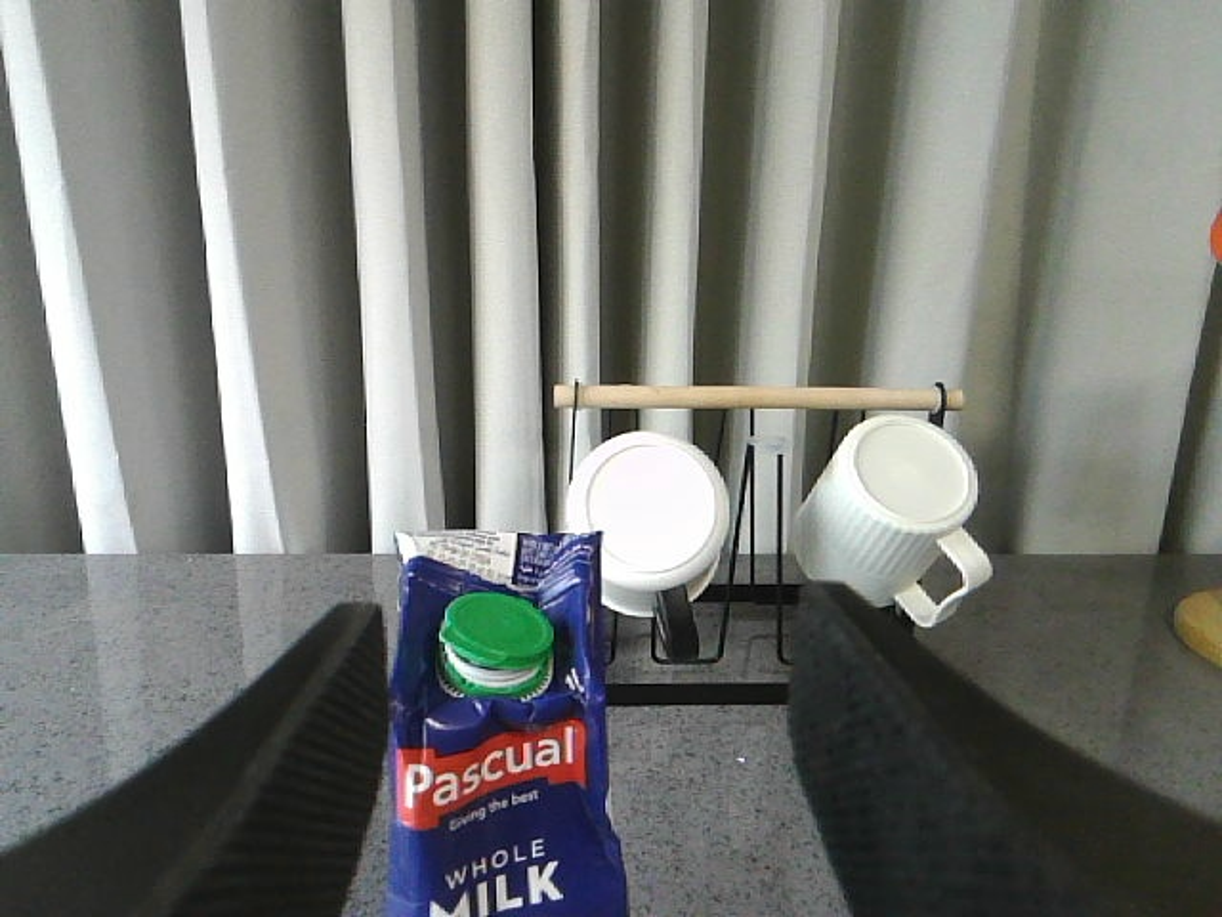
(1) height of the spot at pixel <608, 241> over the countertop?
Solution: 241 mm.
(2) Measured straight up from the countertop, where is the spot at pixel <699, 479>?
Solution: 147 mm.
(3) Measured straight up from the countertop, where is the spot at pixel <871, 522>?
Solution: 125 mm.
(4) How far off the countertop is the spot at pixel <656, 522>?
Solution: 127 mm.
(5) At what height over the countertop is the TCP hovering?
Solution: 253 mm.
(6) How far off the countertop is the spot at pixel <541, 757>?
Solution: 160 mm.
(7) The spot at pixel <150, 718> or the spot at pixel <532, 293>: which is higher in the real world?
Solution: The spot at pixel <532, 293>.
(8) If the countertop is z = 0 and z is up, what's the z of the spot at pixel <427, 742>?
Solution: 172 mm.
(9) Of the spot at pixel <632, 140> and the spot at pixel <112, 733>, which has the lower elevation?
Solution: The spot at pixel <112, 733>.
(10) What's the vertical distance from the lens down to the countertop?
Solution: 319 mm.
